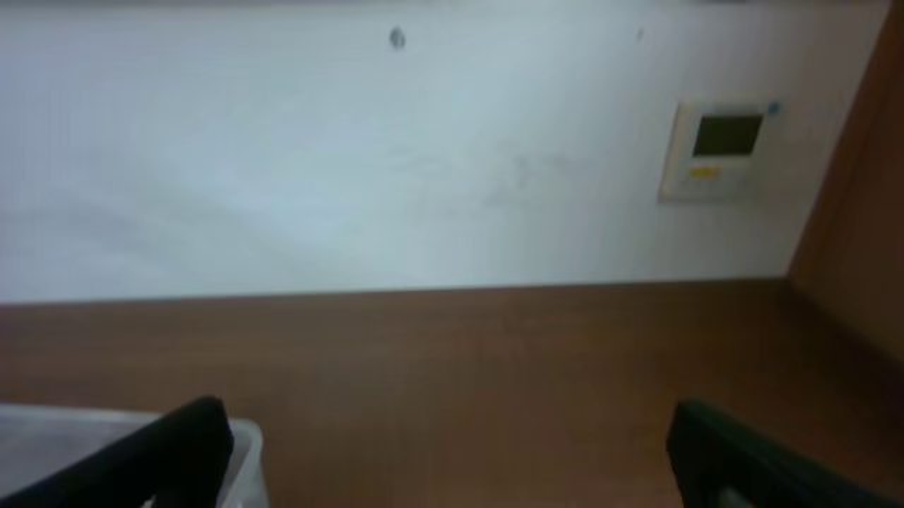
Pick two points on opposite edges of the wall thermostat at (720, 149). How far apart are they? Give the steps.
Real size ≈ 12.7 cm
Edge pixels: (720, 103), (720, 196)
Apparent size = 196 − 103 = 93 px
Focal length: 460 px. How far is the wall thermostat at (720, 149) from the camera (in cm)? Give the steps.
Depth = focal length × real size / apparent size = 460 × 12.7 / 93 = 62.8 cm
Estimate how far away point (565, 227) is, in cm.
64.2
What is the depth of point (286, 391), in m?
0.495
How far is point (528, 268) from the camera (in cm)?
67.1
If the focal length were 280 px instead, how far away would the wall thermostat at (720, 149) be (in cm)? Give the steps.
Depth = focal length × real size / apparent size = 280 × 12.7 / 93 = 38.2 cm
